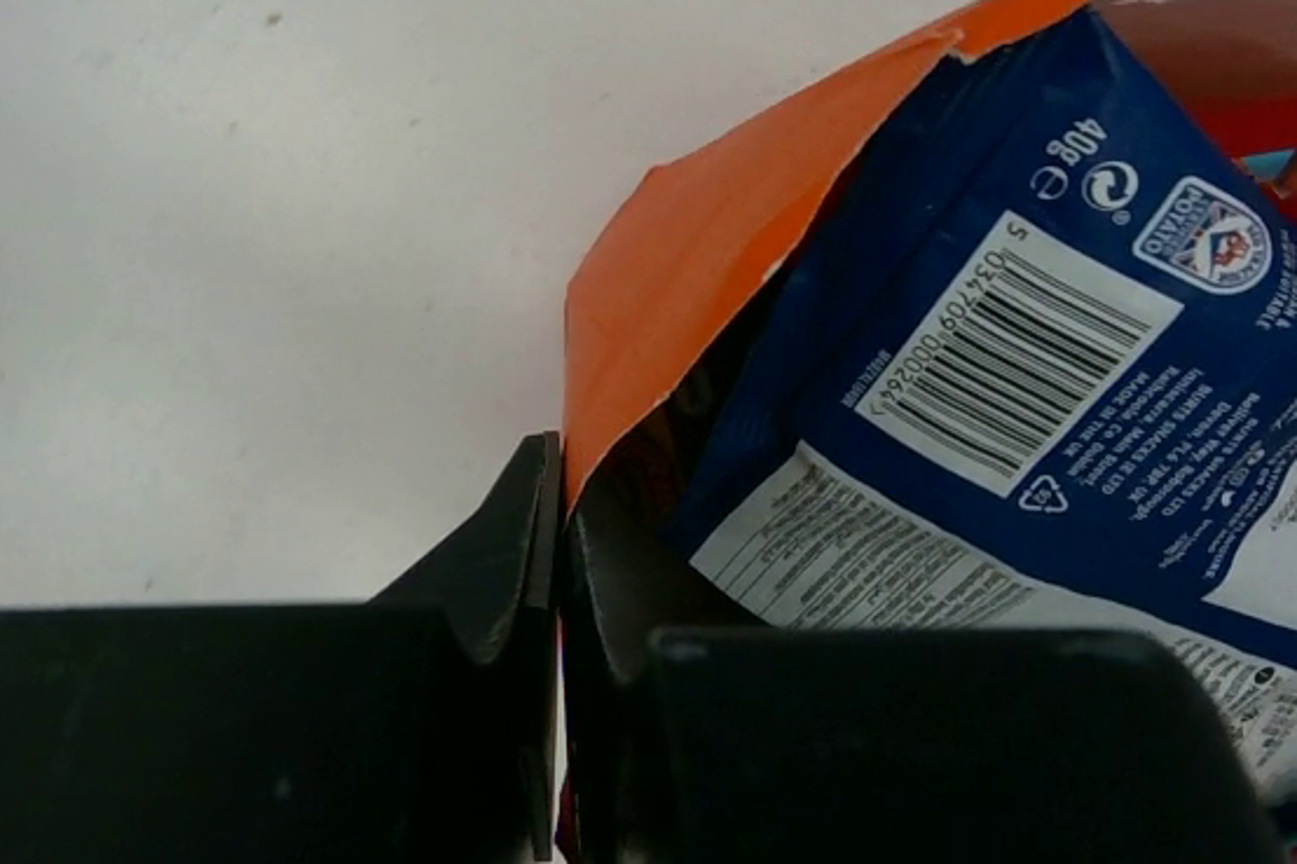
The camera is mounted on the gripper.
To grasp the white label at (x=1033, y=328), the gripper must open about 3.9 centimetres.
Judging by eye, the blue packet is 14.0 centimetres from the camera.
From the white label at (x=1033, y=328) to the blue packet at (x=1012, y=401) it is 1.2 centimetres.
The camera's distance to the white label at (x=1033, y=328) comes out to 13.9 centimetres.
